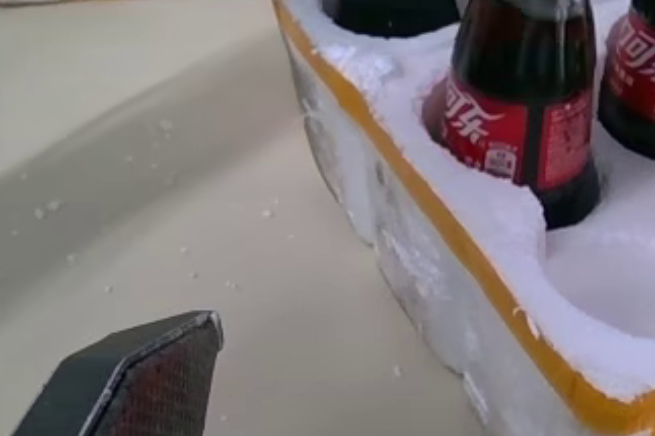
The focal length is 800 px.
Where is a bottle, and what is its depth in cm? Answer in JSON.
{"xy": [520, 88], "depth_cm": 24.5}
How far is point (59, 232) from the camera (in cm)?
38.2
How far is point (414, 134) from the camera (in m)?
0.267
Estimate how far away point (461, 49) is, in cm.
25.2
